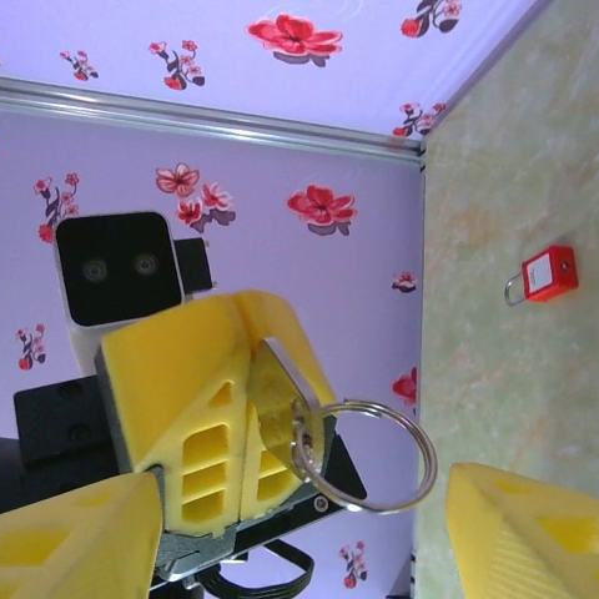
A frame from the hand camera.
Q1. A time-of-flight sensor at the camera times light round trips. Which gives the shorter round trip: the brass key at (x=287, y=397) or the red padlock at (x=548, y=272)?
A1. the brass key

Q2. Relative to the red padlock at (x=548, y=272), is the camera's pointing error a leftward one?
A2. yes

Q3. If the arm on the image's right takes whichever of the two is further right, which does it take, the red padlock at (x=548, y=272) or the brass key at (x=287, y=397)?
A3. the red padlock

